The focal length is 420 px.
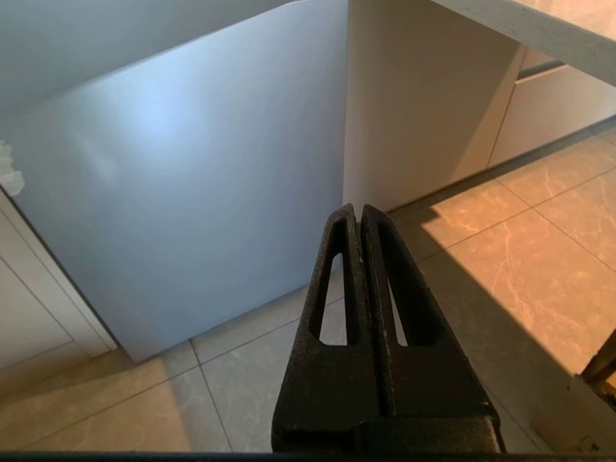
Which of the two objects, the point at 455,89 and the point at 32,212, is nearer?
the point at 32,212

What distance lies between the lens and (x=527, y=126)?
53.66 inches

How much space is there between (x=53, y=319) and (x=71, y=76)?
1.969 feet

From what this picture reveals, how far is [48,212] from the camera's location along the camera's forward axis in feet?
2.33

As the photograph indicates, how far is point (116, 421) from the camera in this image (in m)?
1.00

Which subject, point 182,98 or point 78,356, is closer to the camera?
point 182,98

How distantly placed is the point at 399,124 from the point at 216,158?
0.51m

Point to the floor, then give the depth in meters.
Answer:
(556, 256), 1.253 meters

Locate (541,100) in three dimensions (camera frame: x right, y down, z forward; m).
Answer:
(0.734, -0.412, 1.299)

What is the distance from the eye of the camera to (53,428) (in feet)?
3.27

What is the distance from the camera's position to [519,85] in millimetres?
1204

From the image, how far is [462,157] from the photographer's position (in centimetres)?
129.8

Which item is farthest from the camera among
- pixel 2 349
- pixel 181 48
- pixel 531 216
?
pixel 531 216

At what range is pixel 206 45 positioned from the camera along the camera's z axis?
65.3 centimetres

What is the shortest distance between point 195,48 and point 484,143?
0.98m

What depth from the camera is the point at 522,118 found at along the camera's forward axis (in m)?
1.32

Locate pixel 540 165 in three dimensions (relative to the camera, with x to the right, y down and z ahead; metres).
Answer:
(0.857, -0.242, 1.524)

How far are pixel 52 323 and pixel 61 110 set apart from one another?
56.2cm
